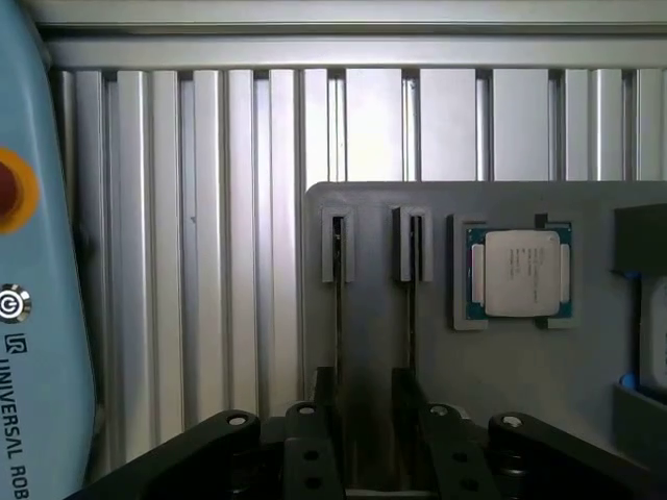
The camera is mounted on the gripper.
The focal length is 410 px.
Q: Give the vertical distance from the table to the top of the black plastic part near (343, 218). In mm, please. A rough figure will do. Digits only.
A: 33
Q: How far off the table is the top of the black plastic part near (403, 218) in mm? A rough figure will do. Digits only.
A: 34
